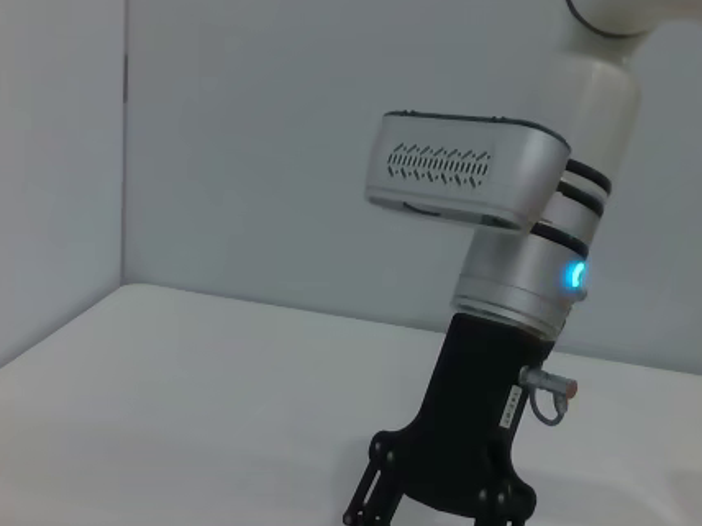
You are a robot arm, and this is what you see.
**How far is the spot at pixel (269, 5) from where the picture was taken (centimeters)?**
88.2 cm.

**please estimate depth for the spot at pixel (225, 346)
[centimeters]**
86.7 cm.

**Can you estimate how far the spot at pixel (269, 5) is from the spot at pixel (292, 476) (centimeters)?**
42.6 cm.

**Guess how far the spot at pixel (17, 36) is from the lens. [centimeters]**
73.4 cm.

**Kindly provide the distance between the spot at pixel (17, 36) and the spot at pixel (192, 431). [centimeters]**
31.4 cm.

